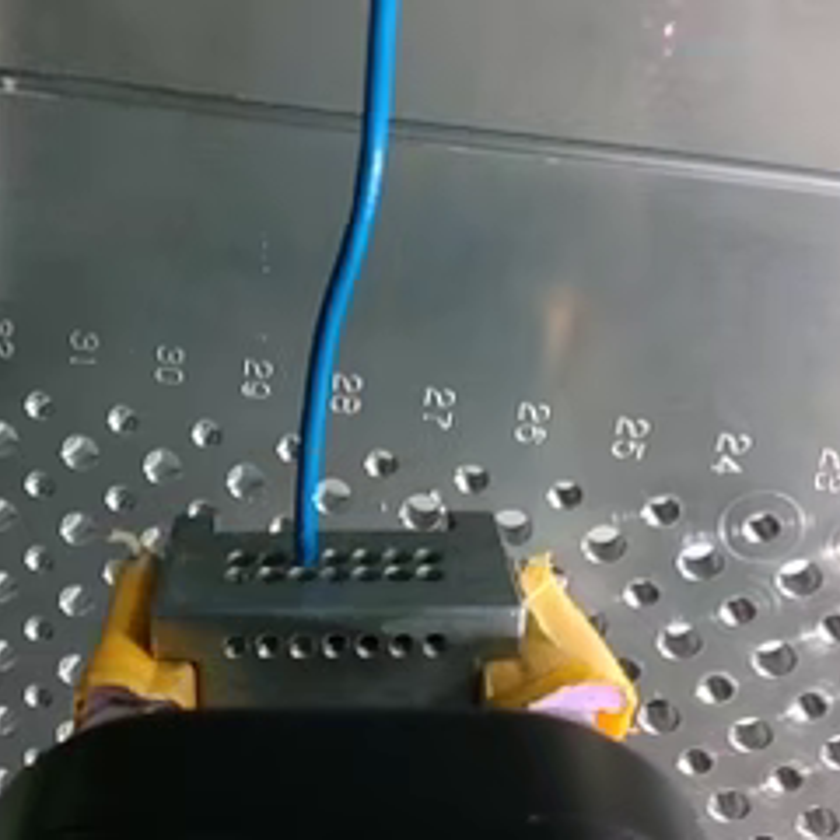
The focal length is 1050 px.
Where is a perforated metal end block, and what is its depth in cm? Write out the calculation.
Location: (369, 628)
Endpoints: (155, 610), (519, 610)
Apparent span = 519 - 155 = 364 px
Actual span ~ 4.1 cm
Distance = focal length * actual span / apparent span = 1050 * 4.1 / 364 = 11.8 cm
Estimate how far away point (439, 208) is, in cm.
21.0
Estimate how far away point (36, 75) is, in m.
0.216
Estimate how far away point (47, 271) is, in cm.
23.0
